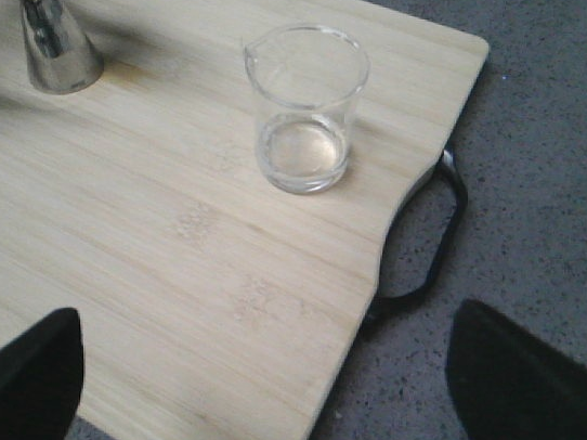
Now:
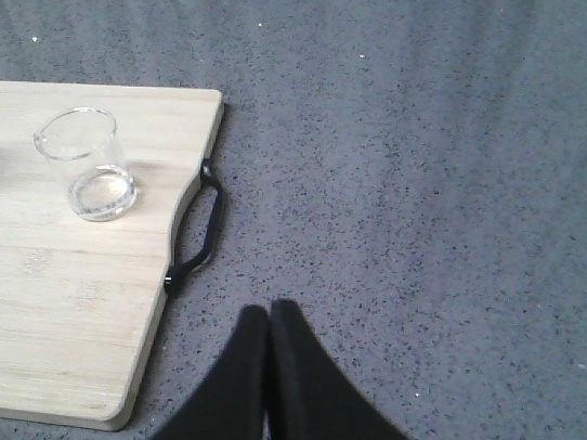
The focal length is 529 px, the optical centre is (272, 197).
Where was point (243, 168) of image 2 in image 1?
[495, 168]
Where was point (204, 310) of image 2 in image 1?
[404, 378]
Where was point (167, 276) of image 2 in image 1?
[368, 313]
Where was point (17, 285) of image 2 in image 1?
[166, 249]
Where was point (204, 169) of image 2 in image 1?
[445, 157]
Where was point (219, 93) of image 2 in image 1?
[487, 45]
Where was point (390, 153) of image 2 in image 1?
out of view
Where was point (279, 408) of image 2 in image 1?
on the gripper
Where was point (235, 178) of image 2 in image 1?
[481, 180]
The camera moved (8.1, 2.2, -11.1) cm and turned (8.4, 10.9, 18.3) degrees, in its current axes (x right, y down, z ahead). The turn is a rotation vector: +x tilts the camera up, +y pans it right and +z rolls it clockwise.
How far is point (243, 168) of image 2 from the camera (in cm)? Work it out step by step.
Same point in image 1: (495, 168)
Lens distortion: small
Without the rotation = (495, 168) rotated by (-8.4, -10.9, -18.3) degrees = (378, 195)
Shift in x = 378 − 243 = 135 px
Pixels from centre = 378 − 272 = 106 px
Depth = (focal length × move right − pixels from centre × move ahead) / shift = (529 × 8.1 − 106 × (-11.1)) / 135 = (4284.9 − (-1176.6)) / 135 = 5461.5 / 135 = 40.5 cm
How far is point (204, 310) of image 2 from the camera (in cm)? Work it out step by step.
Same point in image 1: (404, 378)
Lens distortion: small
Without the rotation = (404, 378) rotated by (-8.4, -10.9, -18.3) degrees = (369, 423)
Shift in x = 369 − 204 = 165 px
Pixels from centre = 369 − 272 = 97 px
Depth = (focal length × move right − pixels from centre × move ahead) / shift = (529 × 8.1 − 97 × (-11.1)) / 165 = (4284.9 − (-1076.7)) / 165 = 5361.6 / 165 = 32.5 cm
